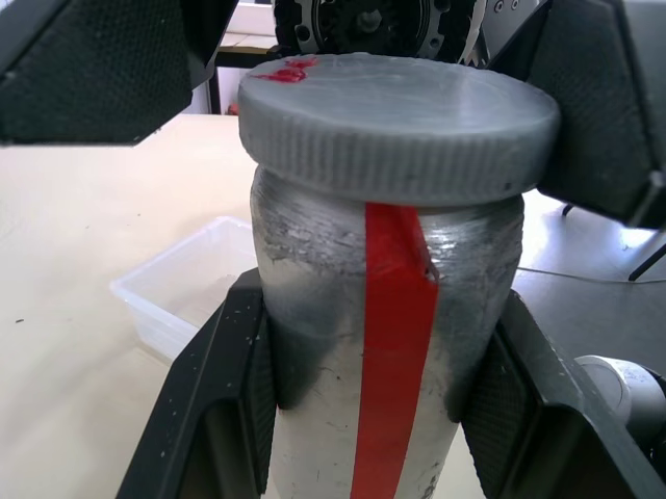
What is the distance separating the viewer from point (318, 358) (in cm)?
6.6

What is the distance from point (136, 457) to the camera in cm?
5.5

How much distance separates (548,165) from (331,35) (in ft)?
0.279

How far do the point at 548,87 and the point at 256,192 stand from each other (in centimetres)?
4.9

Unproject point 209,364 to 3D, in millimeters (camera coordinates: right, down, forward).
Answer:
(-19, 18, 63)

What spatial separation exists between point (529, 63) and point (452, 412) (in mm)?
64

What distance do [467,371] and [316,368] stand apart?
2.6 centimetres

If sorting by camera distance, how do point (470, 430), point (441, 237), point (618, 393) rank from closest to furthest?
point (441, 237) < point (470, 430) < point (618, 393)

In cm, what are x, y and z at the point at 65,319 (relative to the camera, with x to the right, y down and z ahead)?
(-20.0, 5.3, 30.4)

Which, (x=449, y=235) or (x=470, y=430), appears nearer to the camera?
(x=449, y=235)

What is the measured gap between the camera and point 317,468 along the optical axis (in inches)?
3.23

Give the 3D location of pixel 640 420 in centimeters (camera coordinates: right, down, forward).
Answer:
(22.9, 12.8, 30.1)

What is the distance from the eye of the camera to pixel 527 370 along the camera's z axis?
6.1 cm

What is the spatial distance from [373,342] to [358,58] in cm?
5.3

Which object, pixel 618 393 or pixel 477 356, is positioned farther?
pixel 618 393

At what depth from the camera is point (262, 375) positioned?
70 mm

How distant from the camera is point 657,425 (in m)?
0.299

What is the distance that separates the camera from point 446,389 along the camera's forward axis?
6.9 centimetres

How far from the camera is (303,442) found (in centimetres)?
8.0

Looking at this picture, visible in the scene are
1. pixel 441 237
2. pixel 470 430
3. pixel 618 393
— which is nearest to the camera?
pixel 441 237

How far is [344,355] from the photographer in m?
0.064

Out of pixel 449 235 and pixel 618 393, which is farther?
pixel 618 393
